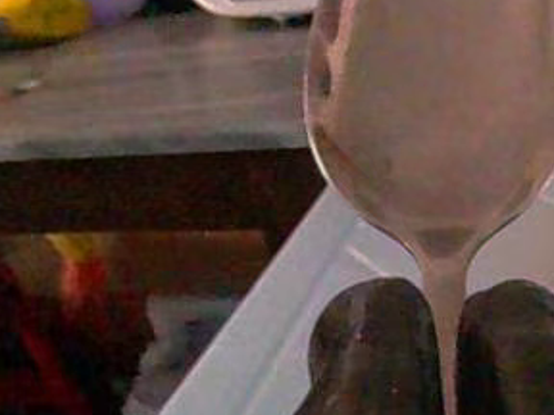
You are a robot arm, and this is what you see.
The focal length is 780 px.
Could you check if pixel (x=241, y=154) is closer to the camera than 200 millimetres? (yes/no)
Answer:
No.
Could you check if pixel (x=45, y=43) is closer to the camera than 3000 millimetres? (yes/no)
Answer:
Yes.
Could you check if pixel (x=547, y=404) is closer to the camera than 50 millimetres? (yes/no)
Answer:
No.
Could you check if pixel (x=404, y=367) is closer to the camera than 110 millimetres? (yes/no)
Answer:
Yes.
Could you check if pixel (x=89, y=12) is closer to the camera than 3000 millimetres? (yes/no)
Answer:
Yes.
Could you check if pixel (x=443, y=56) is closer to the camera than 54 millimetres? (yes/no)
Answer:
No.
